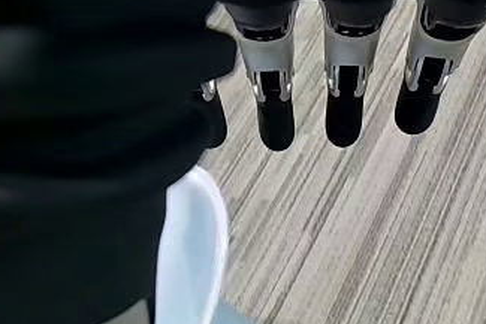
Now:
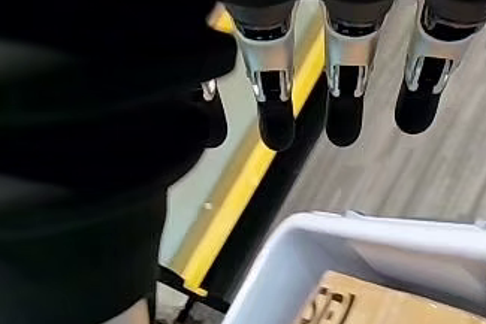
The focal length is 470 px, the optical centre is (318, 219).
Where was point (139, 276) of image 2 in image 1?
on the gripper
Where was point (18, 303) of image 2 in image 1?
on the gripper
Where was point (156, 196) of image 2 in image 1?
on the gripper
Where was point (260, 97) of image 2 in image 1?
on the gripper
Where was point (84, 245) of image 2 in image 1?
on the gripper
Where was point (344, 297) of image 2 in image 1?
out of view
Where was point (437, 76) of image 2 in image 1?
on the gripper
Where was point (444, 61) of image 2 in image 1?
on the gripper
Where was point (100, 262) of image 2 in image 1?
on the gripper
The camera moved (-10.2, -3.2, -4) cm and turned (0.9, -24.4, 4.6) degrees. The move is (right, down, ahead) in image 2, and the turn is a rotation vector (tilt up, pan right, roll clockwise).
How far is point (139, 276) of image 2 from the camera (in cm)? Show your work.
Match in image 1: it moves with the camera, so can't triangulate
Depth: about 6.7 cm
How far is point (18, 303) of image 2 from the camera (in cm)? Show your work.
Match in image 1: it moves with the camera, so can't triangulate
Depth: about 6.0 cm
